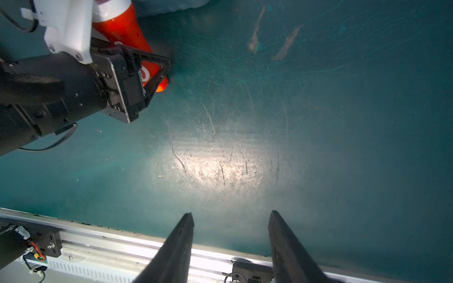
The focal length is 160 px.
| Up/down (gripper camera) from the gripper axis to the red flashlight at (x=123, y=26) | up |
| forward distance from the fingertips along the tool axis to the red flashlight at (x=123, y=26) (centimetres) | 12.5 |
| the red flashlight at (x=123, y=26) sideways distance from gripper (centimetres) | left by 10.9 |
